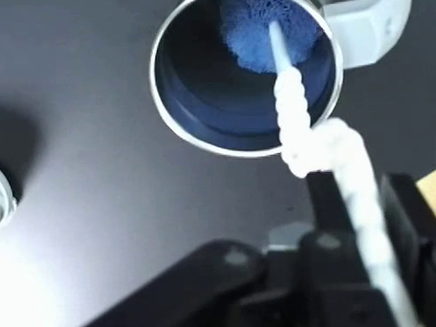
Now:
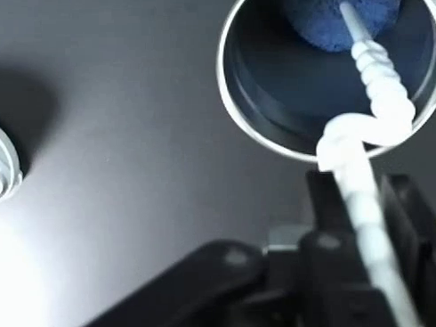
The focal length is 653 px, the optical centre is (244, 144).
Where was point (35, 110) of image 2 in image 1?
[20, 142]
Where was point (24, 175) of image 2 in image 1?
[18, 201]
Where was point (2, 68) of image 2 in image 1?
out of view
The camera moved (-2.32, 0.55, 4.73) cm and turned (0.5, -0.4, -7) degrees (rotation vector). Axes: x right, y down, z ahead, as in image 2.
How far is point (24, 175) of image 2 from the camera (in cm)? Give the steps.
In image 1: (18, 201)
Lens distortion: small
Corrected for the turn = (18, 201) rotated by (-0.5, 0.4, 7) degrees = (17, 179)
Shift in x = 17 - 24 = -7 px, too small to triangulate
Depth by eye: about 56.9 cm
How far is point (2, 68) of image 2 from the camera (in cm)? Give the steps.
In image 1: out of view, so can't triangulate
Depth by eye: about 51.7 cm
